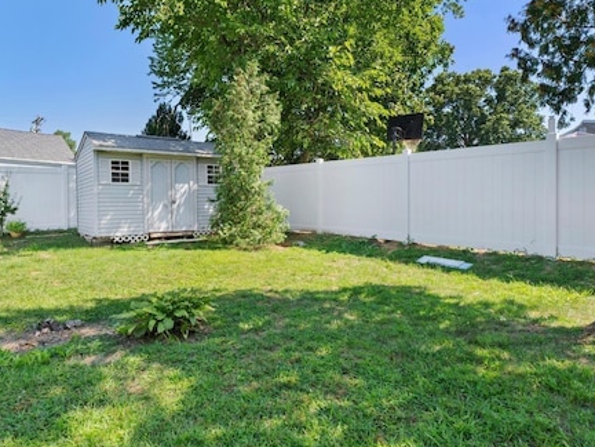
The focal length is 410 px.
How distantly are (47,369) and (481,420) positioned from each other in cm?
277

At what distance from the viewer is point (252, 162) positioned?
8.86 meters

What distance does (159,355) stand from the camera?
303 cm

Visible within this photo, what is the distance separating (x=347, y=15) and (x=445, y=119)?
2136 centimetres

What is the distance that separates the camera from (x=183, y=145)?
427 inches

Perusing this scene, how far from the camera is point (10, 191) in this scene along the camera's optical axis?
1149 centimetres

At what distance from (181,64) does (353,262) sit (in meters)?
12.7

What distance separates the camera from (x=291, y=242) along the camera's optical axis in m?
9.74

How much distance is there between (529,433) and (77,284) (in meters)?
5.26

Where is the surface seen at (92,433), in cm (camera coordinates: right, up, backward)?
(-104, -107, -197)

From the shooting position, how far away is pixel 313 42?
1116cm

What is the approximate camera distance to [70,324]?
3635 mm

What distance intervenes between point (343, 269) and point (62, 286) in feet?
13.3

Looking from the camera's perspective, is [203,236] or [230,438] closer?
[230,438]

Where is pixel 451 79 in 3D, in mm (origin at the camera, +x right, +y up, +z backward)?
(11335, 10787, -31909)

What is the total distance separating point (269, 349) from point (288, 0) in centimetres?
990

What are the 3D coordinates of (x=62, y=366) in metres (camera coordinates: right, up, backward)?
(-1.70, -1.03, -2.78)

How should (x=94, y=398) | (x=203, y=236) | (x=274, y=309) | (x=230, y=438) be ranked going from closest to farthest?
1. (x=230, y=438)
2. (x=94, y=398)
3. (x=274, y=309)
4. (x=203, y=236)

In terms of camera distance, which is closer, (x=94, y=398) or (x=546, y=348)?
(x=94, y=398)

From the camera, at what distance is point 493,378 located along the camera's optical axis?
2726mm

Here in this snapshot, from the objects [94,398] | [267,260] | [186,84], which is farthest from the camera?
[186,84]

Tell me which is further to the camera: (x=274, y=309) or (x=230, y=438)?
(x=274, y=309)

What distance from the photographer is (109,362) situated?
2889 millimetres
